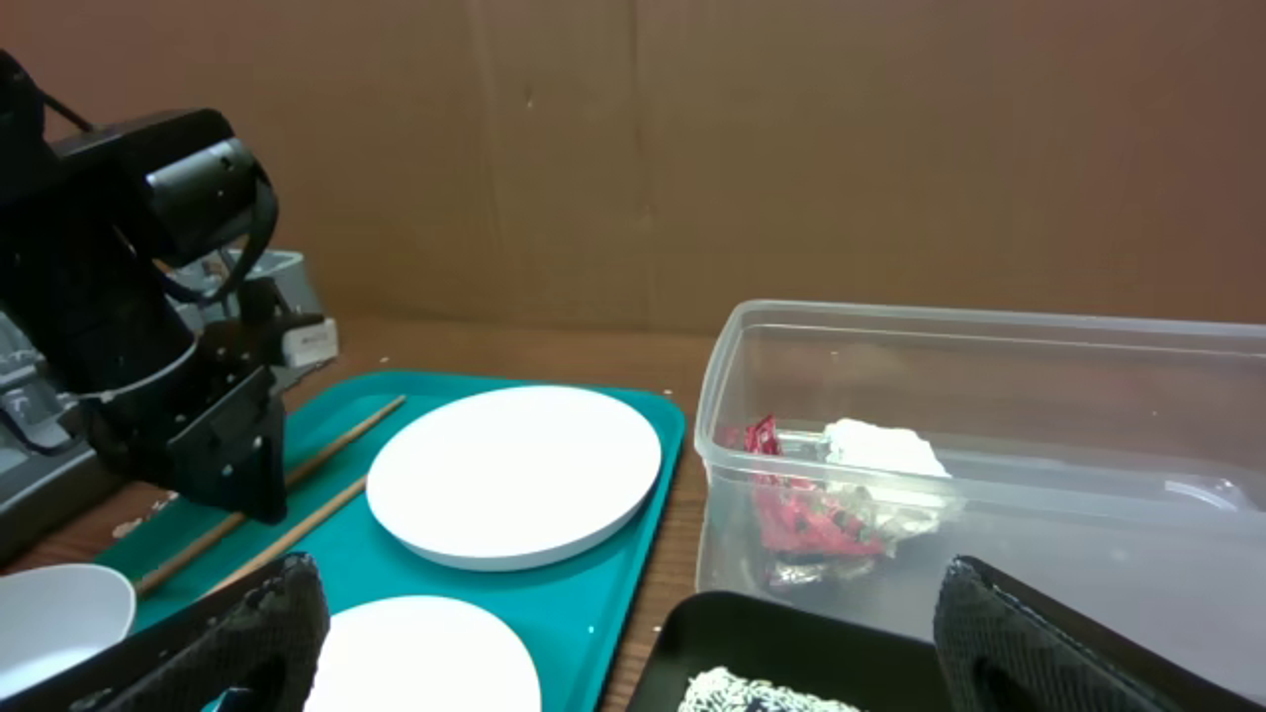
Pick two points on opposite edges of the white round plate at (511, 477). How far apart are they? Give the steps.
Real size ~ 17.9 cm
Opposite edges: (371, 507), (660, 449)
Size in the image = sqrt((660 - 371)**2 + (507 - 449)**2) = 295 px
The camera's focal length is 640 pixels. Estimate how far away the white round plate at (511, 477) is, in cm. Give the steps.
Distance from the camera = focal length * real size / size in the image = 640 * 17.9 / 295 = 38.8 cm
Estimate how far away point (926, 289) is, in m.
0.56
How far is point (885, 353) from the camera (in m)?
0.41
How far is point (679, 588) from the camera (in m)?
0.34
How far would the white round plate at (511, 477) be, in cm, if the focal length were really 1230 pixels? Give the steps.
Distance from the camera = focal length * real size / size in the image = 1230 * 17.9 / 295 = 74.6 cm
